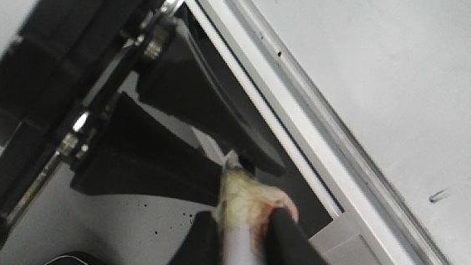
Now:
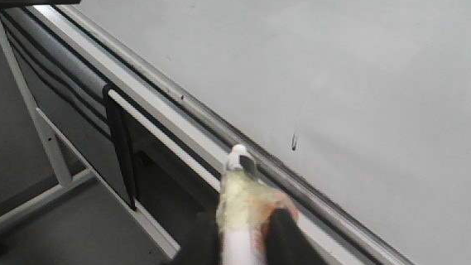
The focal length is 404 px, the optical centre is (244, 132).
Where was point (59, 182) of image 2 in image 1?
hidden
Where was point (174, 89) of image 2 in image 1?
[271, 38]
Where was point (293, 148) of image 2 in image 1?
[431, 200]
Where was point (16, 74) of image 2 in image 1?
out of view
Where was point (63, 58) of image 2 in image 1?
out of view
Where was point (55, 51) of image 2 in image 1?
out of view
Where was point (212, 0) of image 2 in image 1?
out of view
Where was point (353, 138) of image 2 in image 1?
out of view
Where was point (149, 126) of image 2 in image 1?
[223, 54]
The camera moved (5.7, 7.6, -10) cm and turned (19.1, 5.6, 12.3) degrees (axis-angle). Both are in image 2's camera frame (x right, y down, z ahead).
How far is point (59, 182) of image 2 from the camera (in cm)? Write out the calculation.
In image 1: hidden, so can't triangulate
Depth ~ 124.4 cm
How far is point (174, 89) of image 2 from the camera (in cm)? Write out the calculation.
In image 1: (271, 38)
Lens distortion: small
Corrected for the turn = (271, 38) rotated by (-19.1, -5.6, -12.3) degrees = (225, 174)
Shift in y = 174 - 89 = 85 px
Pixels from centre = 174 - 132 = 42 px
Depth = (focal length * move down - pixels from centre * move ahead) / shift = (404 * 7.6 - 42 * (-10)) / 85 = (3070.4 - (-420)) / 85 = 3490.4 / 85 = 41.1 cm
